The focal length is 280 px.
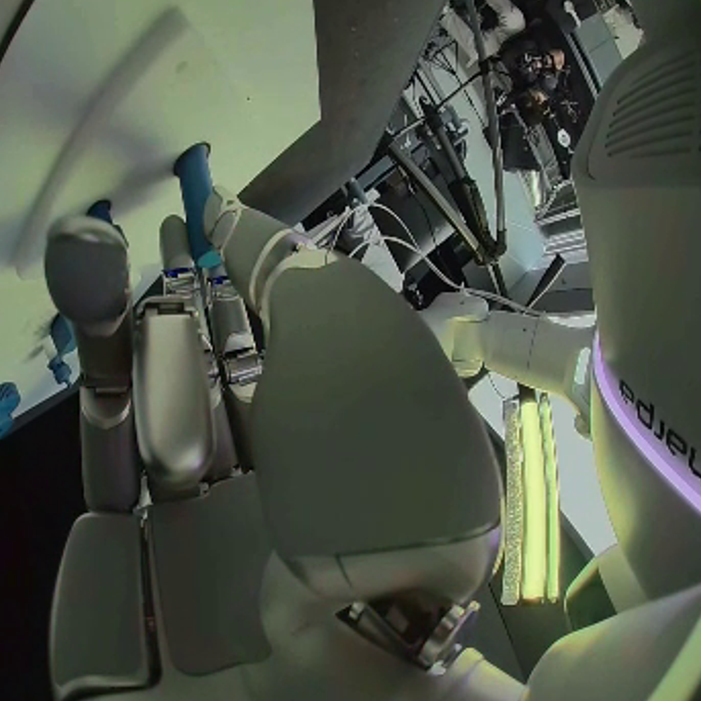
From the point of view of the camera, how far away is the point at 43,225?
0.181ft

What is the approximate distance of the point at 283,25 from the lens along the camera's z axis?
8.1 cm

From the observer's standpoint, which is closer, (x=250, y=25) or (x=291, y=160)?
(x=250, y=25)

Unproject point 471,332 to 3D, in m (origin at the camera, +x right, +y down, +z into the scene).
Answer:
(0.209, -0.021, 0.460)

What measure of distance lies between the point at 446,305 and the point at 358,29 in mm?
392

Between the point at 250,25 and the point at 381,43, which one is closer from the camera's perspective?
the point at 250,25

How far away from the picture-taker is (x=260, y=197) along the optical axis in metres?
0.263

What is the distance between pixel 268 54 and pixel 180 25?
53mm

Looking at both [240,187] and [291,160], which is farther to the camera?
[291,160]

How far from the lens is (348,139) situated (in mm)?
317

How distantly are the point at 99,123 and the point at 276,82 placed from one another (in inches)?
3.84

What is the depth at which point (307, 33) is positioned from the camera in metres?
0.096

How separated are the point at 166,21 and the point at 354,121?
0.877ft

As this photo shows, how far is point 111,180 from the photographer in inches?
2.82

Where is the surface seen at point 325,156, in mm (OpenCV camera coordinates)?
(-24, -195, 311)

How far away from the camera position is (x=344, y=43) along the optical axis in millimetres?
126

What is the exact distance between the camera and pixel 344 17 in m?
0.103

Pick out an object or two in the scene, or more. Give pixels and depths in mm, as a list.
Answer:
- slim blue peg (195,193): 98 mm
